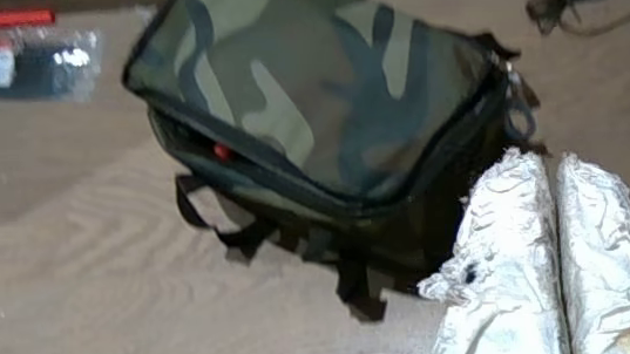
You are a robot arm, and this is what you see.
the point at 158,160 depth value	919 millimeters
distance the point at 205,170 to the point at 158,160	202 millimeters
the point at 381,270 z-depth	766 millimeters
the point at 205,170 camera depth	732 millimeters
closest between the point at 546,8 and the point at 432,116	the point at 432,116
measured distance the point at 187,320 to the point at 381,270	205 millimeters
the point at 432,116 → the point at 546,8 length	318 millimeters
